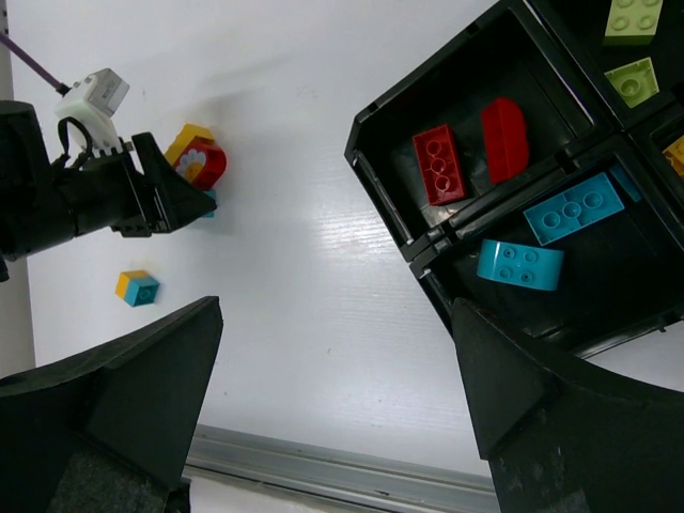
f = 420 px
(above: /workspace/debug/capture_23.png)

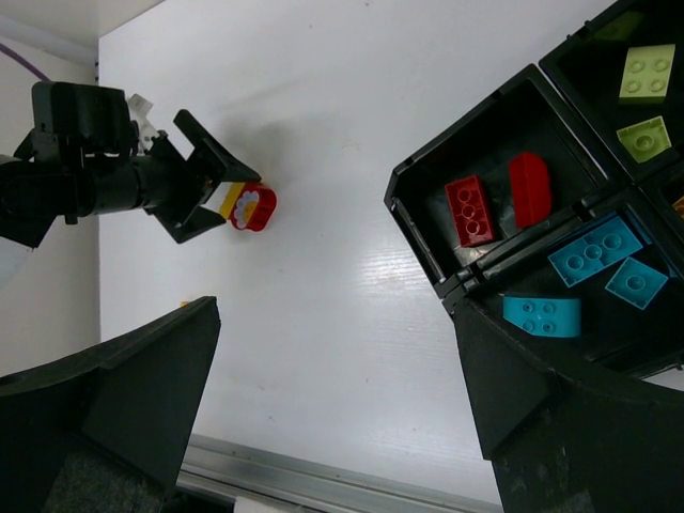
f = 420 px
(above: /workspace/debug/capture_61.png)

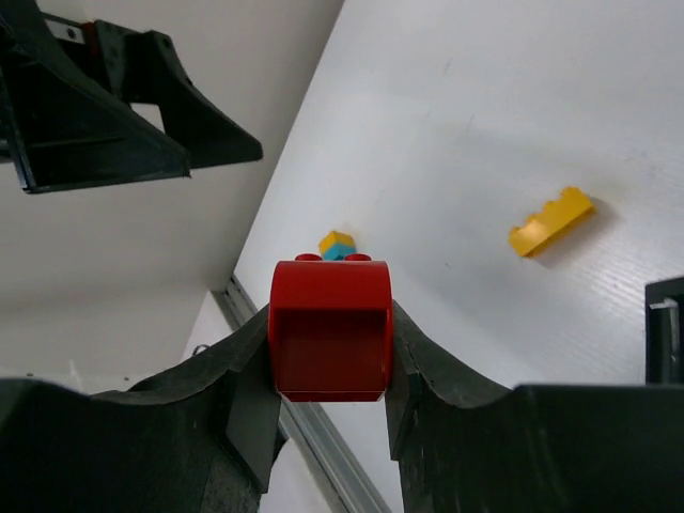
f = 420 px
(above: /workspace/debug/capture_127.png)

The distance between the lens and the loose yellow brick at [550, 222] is 0.327 meters.
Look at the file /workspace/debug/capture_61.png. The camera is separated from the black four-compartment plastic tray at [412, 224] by 0.411 meters.
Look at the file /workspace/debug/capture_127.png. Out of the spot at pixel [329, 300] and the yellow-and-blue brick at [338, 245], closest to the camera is the spot at pixel [329, 300].
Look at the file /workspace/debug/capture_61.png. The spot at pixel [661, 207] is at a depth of 0.282 meters.
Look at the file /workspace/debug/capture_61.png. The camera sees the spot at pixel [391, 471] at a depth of 0.464 meters.
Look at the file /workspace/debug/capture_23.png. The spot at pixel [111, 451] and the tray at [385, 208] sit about 0.313 meters from each other.
